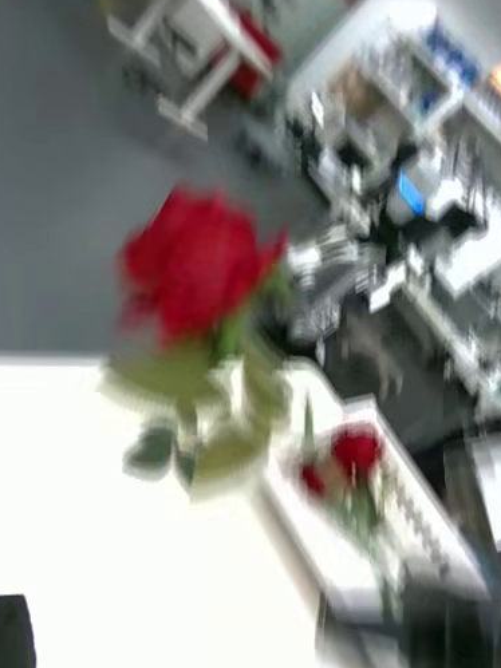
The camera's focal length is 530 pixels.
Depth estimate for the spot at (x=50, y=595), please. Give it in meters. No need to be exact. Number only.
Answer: 0.44
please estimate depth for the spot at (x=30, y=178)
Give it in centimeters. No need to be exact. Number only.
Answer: 229
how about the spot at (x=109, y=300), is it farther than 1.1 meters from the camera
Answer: Yep
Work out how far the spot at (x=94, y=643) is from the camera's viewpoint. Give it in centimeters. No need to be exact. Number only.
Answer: 44
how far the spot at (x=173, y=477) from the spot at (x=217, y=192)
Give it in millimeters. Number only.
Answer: 3483
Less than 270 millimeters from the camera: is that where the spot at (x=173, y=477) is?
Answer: Nope
